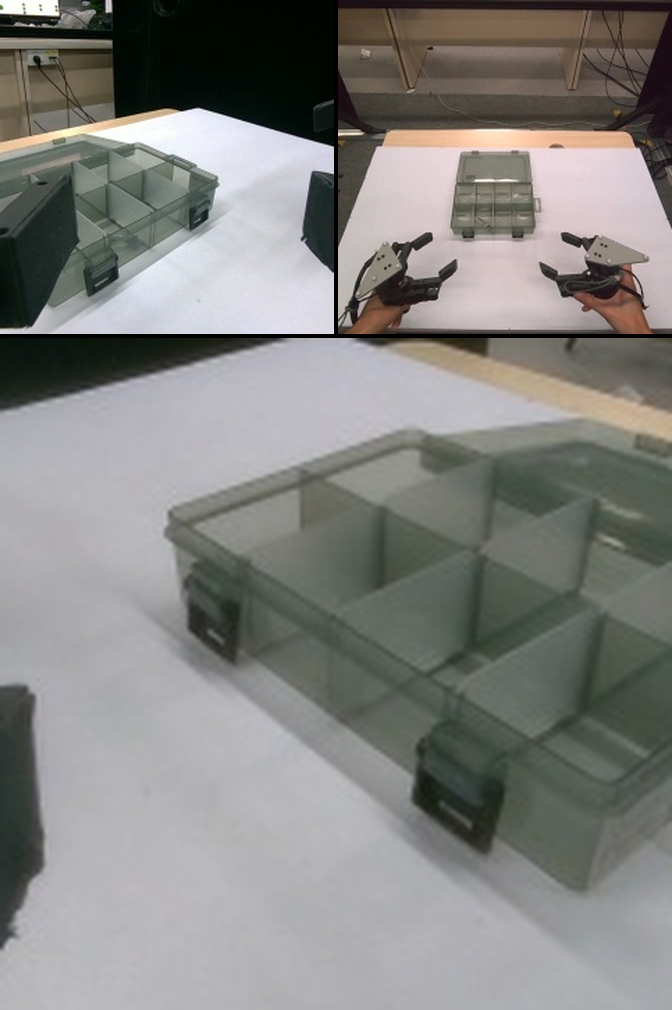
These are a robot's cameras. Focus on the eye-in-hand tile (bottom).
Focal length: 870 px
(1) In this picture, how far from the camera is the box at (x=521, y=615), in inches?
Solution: about 11.5 inches
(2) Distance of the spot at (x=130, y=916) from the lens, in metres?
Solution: about 0.223 metres
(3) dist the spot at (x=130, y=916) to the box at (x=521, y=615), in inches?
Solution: about 6.2 inches
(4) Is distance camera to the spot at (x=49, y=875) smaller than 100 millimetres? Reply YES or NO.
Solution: NO
